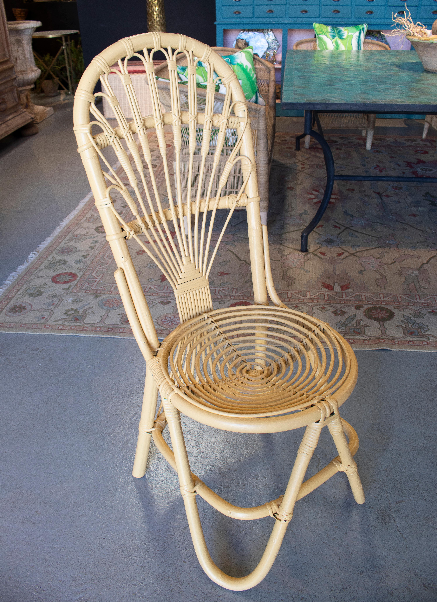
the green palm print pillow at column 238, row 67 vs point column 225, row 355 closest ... point column 225, row 355
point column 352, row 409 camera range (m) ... 2.68
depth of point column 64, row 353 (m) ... 2.94
